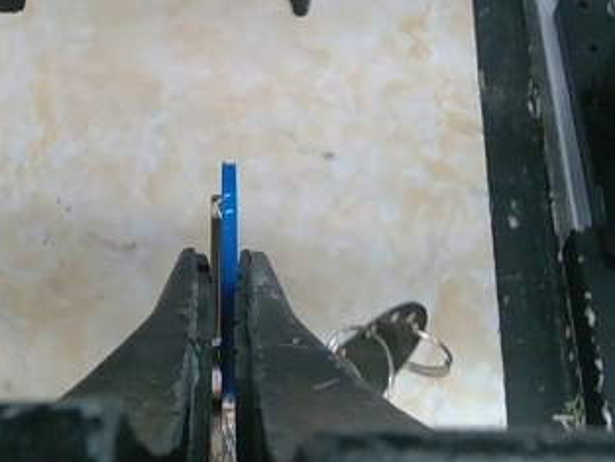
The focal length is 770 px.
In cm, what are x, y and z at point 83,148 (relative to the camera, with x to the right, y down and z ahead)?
(-12.2, -4.5, 40.5)

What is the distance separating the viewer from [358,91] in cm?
44.7

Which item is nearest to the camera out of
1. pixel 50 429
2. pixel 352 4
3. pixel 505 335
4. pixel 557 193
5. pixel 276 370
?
pixel 50 429

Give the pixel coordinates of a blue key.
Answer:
(228,217)

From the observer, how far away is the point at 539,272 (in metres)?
0.409

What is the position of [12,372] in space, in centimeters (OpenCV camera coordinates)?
(-13.0, 6.3, 33.2)

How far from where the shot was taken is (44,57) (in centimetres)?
43.8

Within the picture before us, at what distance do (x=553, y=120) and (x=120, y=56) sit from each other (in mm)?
254

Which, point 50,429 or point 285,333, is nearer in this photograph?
point 50,429

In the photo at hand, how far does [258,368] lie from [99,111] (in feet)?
1.173

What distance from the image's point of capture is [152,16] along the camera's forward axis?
46.7 cm

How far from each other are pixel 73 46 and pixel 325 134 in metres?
0.162

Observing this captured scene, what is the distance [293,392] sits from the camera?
0.084 meters

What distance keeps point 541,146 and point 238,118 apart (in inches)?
6.93

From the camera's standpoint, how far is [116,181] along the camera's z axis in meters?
0.394

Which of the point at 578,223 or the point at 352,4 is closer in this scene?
the point at 578,223

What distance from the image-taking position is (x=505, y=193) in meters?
0.436

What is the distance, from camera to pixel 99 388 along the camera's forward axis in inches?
3.27
